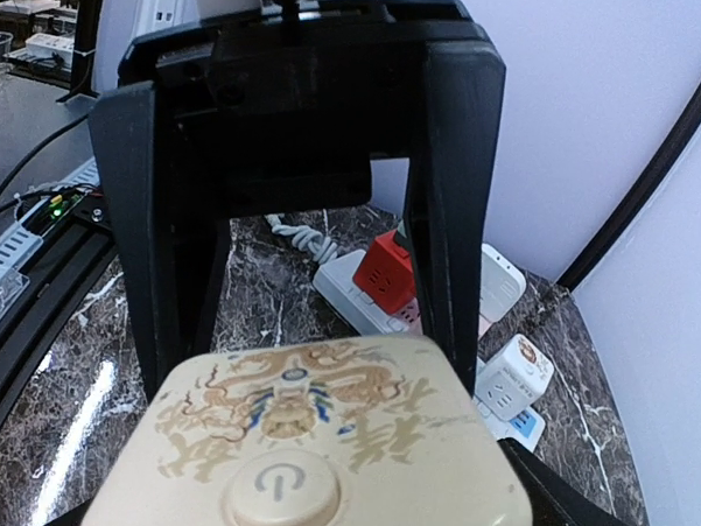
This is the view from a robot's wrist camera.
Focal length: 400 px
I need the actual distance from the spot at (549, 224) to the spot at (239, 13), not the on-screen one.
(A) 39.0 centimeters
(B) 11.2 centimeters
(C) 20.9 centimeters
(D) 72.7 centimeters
(D) 72.7 centimeters
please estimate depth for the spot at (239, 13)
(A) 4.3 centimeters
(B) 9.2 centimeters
(B) 9.2 centimeters
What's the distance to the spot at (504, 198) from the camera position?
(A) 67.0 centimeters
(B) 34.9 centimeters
(A) 67.0 centimeters
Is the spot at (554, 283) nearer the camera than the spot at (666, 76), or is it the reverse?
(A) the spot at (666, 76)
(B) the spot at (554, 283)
(A) the spot at (666, 76)
